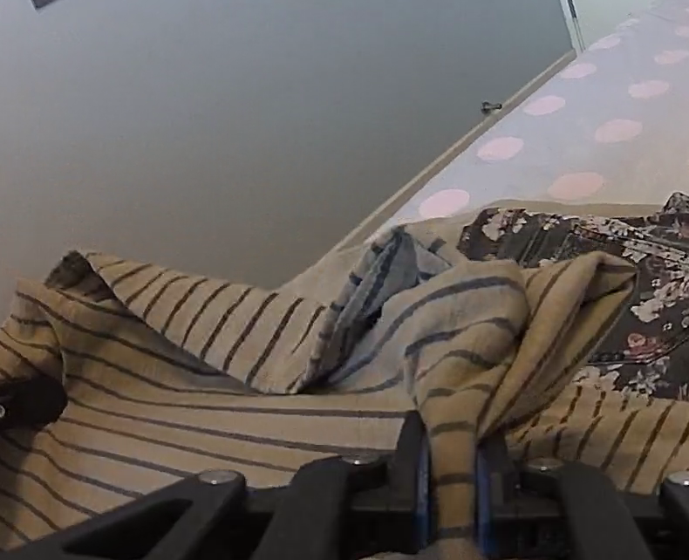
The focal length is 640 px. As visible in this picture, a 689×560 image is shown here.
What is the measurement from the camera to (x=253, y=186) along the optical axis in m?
1.610

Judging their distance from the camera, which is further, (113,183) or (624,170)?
(113,183)

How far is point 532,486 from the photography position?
0.095 m

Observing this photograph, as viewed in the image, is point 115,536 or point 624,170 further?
point 624,170

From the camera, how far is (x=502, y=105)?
220.8cm

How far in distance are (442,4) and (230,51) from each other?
0.787 m

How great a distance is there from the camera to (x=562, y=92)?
3.299 ft

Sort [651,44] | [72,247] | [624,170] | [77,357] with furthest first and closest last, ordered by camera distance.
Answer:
[72,247] → [651,44] → [624,170] → [77,357]

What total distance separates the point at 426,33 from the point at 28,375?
1.882 metres

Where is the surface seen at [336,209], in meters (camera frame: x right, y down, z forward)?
(-0.024, -0.192, 1.792)

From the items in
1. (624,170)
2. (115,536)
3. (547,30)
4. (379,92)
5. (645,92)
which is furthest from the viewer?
(547,30)

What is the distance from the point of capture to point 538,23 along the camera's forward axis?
89.40 inches

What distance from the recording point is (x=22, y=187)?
1.237 meters

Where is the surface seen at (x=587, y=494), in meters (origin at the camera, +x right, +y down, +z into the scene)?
(0.033, 0.030, 0.083)

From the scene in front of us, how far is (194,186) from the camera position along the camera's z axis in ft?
4.945

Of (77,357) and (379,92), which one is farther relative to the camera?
(379,92)

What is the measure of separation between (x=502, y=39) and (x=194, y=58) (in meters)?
1.189

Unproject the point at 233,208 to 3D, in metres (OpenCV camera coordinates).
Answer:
(-0.275, -0.174, 1.583)

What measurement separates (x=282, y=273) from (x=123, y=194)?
1.610ft

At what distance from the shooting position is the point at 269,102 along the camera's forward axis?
5.240 feet

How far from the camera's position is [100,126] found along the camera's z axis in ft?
4.367

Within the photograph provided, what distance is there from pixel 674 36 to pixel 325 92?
3.071ft
